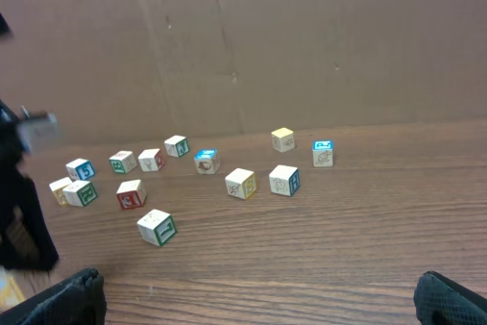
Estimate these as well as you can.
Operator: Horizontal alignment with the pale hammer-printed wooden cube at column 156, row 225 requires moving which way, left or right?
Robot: left
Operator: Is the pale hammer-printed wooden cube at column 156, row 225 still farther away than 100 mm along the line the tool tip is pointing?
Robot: yes
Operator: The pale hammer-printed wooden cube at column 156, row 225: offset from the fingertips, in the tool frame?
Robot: left: 132 mm; down: 137 mm; forward: 232 mm
